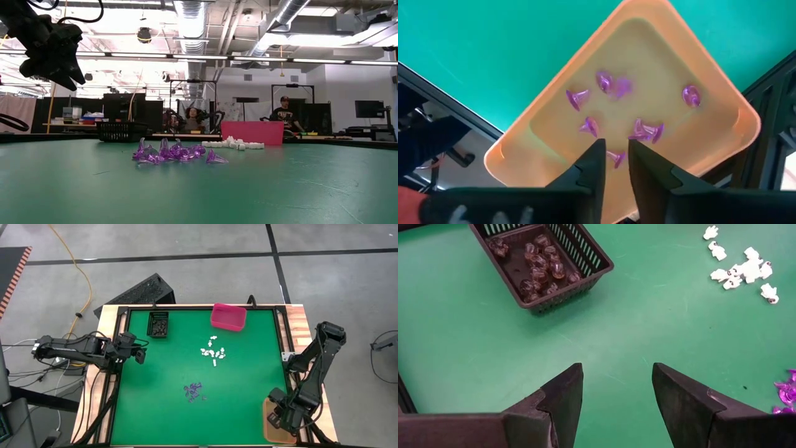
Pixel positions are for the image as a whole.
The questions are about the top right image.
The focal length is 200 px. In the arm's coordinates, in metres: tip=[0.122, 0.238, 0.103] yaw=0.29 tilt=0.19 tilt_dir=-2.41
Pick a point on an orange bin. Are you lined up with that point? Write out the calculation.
Orange bin: at (721, 106)
Spot straight below the gripper: (626, 91)
Offset right in the picture ≈ 0.082 m
Offset up in the picture ≈ -0.005 m
Picture right, in the arm's axes = (cos(yaw), sin(yaw)) = (cos(0.29), sin(0.29)) = (0.958, 0.286)
Picture up, in the arm's axes = (-sin(yaw), cos(yaw)) = (-0.286, 0.958)
Move = offset right × picture right + offset up × picture up = 0.082 × (0.958, 0.286) + (-0.005) × (-0.286, 0.958) = (0.080, 0.019) m
Goal = tip + move = (0.122, 0.238) + (0.080, 0.019) = (0.202, 0.257) m
Distance to move = √(0.080² + 0.019²) = 0.082 m
Lined up (within 0.02 m)? 0.082 ≥ 0.02, so no
